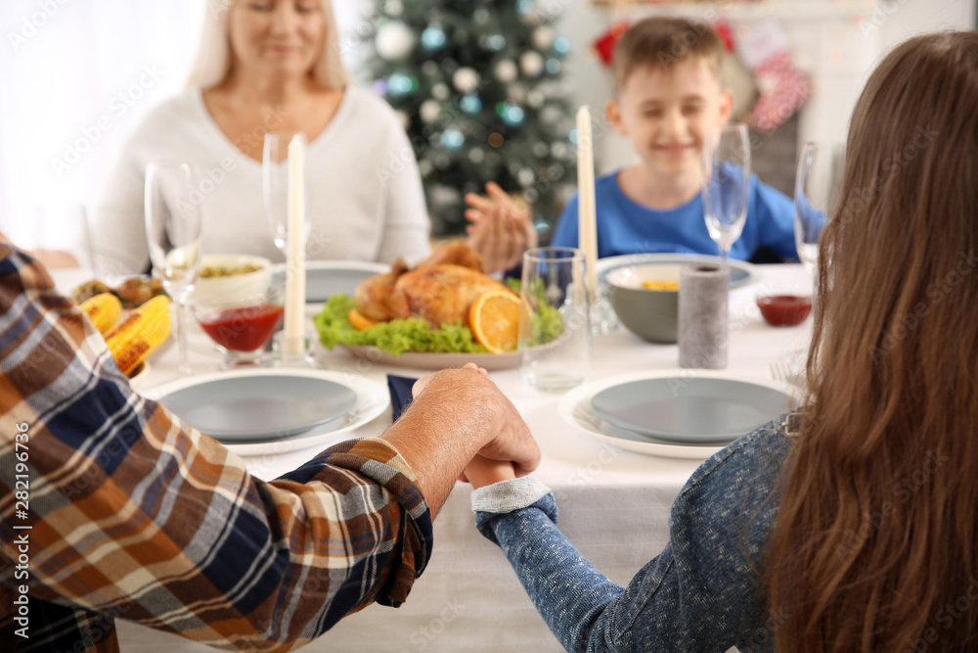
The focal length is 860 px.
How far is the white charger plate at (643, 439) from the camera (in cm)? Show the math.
Edges: (558, 408), (790, 408)
Actual span ≈ 28.7 cm
Span in the image = 790 - 558 = 232 px
Distance = focal length * actual span / span in the image = 860 * 28.7 / 232 = 106.4 cm
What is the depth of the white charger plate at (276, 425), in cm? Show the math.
Edges: (171, 411), (389, 396)
Actual span ≈ 28.5 cm
Span in the image = sqrt((389 - 171)^2 + (411 - 396)^2) = 219 px
Distance = focal length * actual span / span in the image = 860 * 28.5 / 219 = 111.9 cm
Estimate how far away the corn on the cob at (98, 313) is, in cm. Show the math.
Edges: (89, 298), (113, 327)
Actual span ≈ 5.8 cm
Span in the image = sqrt((113 - 89)^2 + (327 - 298)^2) = 38 px
Distance = focal length * actual span / span in the image = 860 * 5.8 / 38 = 131.3 cm
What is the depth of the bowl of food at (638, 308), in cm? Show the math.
Edges: (654, 263), (654, 343)
Actual span ≈ 13.0 cm
Span in the image = 343 - 263 = 80 px
Distance = focal length * actual span / span in the image = 860 * 13.0 / 80 = 139.8 cm
